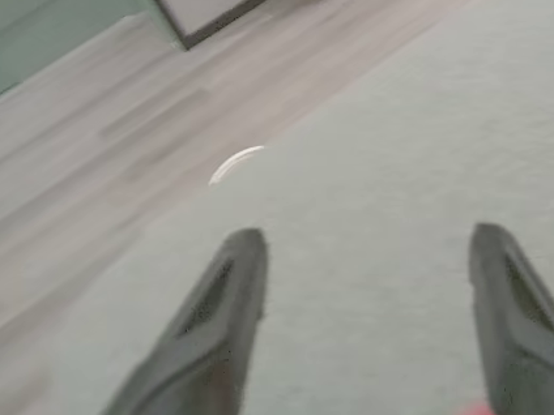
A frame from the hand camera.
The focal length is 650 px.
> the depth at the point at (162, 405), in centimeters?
Roughly 8.1 centimeters
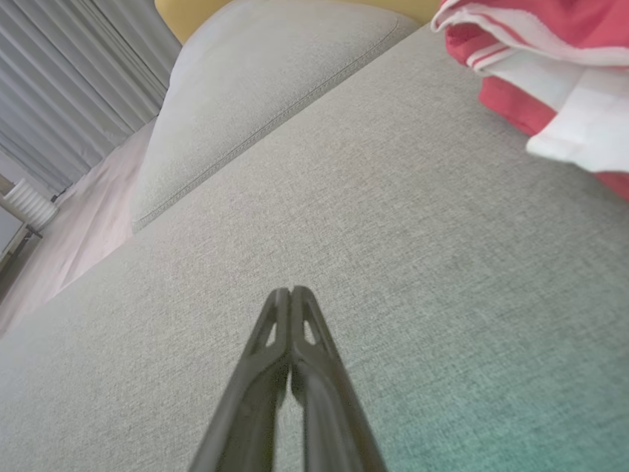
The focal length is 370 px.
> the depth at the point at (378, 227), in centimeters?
Roughly 18.5 centimeters
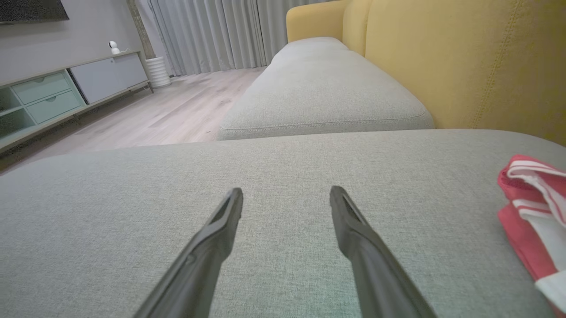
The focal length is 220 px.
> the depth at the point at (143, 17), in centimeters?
Roughly 281.6 centimeters
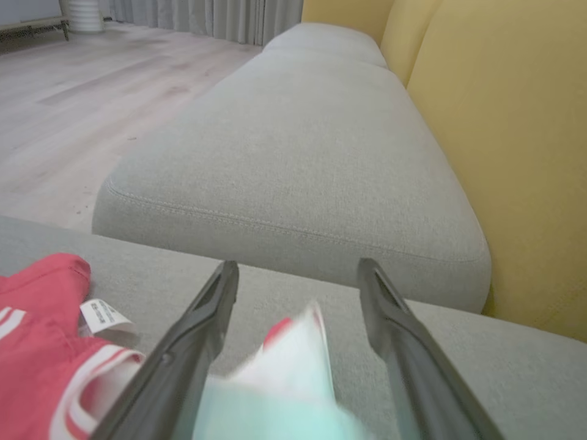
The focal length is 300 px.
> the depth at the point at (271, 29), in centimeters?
Roughly 303.3 centimeters
